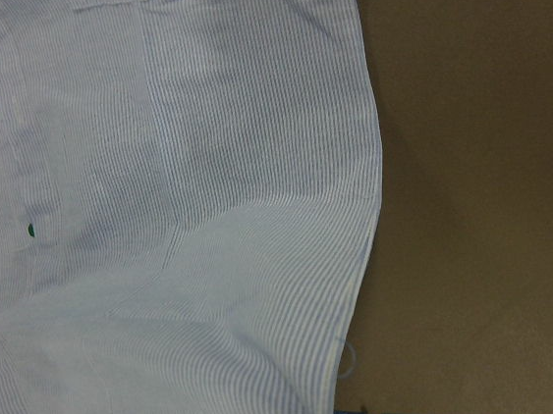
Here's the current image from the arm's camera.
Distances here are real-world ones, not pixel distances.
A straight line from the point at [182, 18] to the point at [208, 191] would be 11.5 cm long.
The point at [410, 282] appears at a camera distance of 28.5 cm.
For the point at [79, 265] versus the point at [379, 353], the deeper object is the point at [79, 265].
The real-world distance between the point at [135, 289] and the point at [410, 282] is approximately 18.3 cm.
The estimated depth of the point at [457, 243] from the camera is 27.3 cm.
